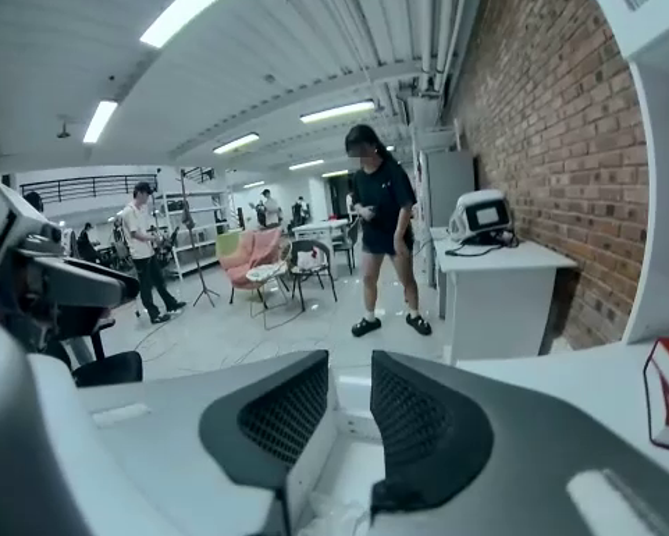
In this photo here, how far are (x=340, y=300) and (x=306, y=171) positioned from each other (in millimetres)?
3371

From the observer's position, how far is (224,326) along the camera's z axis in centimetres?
205.5

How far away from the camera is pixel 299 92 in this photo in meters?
2.509

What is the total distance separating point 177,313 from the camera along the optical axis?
2446mm

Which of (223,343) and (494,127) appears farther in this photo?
(223,343)

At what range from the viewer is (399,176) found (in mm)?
1165

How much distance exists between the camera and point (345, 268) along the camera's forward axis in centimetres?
344.6

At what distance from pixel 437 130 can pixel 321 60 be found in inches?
68.07

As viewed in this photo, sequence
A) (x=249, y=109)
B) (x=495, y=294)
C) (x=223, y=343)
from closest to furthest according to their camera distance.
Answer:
(x=495, y=294) → (x=223, y=343) → (x=249, y=109)

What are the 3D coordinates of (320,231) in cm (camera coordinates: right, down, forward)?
(-19.2, -49.1, 282.6)

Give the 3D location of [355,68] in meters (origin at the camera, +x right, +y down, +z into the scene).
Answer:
(0.225, -2.603, 2.066)

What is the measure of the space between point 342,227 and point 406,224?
1997 mm

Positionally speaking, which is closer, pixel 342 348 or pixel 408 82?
pixel 342 348

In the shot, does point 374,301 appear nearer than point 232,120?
Yes

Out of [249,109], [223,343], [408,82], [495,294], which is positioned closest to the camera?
[495,294]

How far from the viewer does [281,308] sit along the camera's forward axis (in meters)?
2.327

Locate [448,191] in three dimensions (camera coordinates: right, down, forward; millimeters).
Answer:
(1171, -780, 1888)

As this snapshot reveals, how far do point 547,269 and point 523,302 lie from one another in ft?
0.571

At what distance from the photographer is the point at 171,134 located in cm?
301.4

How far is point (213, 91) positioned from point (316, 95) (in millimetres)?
1459

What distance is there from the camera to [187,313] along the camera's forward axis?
2423 millimetres

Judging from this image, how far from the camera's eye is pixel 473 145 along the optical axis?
173.1 cm

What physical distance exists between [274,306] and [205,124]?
352.1 centimetres
